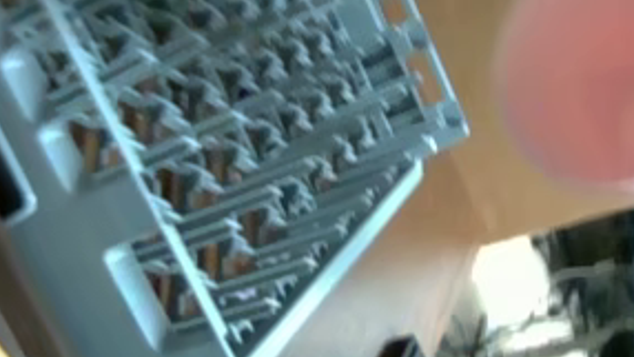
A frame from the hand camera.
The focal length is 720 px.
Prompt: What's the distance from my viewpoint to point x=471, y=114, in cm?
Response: About 97.7 cm.

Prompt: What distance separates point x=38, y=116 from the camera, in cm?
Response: About 38.1 cm.

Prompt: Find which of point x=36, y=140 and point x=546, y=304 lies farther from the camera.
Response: Point x=546, y=304.

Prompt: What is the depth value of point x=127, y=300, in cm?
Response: About 39.6 cm.

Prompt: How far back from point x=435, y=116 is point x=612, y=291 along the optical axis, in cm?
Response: About 224.0 cm.

